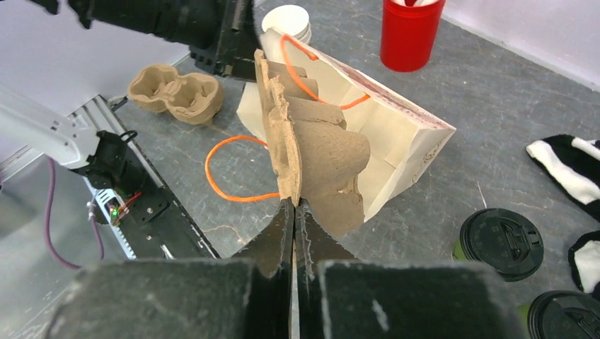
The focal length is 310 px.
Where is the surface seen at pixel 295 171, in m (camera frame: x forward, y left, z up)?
(0.131, 0.001, 0.000)

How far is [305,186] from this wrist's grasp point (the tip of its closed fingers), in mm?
12

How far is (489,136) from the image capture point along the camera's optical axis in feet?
1.810

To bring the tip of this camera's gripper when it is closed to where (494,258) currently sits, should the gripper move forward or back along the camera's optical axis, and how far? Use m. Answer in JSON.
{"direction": "forward", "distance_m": 0.211}

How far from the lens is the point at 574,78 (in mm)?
575

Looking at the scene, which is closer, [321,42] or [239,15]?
[239,15]

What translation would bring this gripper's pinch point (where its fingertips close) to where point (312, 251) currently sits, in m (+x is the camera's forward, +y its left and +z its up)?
(-0.066, -0.005, -0.005)

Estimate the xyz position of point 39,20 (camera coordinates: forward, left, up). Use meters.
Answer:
(0.612, 0.521, 0.302)

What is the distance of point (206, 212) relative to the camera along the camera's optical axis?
0.583 metres

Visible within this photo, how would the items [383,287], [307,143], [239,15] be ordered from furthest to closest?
[239,15] > [307,143] > [383,287]

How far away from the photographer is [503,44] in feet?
2.091

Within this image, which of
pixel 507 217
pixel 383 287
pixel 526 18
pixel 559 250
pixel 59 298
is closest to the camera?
pixel 383 287

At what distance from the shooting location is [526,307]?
0.359 meters

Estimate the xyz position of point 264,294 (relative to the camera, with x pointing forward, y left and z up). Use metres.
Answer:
(0.044, 0.005, -0.018)

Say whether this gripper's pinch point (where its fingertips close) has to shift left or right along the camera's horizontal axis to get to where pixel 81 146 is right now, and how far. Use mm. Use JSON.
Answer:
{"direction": "left", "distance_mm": 339}

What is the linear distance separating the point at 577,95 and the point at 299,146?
0.671 m

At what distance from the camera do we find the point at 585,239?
0.425 meters

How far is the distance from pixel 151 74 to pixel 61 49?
0.199m

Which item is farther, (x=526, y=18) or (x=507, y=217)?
(x=526, y=18)

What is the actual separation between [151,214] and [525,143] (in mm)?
701

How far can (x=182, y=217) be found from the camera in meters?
0.585

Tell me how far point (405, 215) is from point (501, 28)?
1.525 ft

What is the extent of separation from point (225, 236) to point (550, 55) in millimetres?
721

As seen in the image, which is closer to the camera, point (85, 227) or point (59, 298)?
point (59, 298)

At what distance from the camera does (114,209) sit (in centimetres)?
61.1

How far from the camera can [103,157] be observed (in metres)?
0.507

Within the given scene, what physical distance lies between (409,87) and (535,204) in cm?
30.6
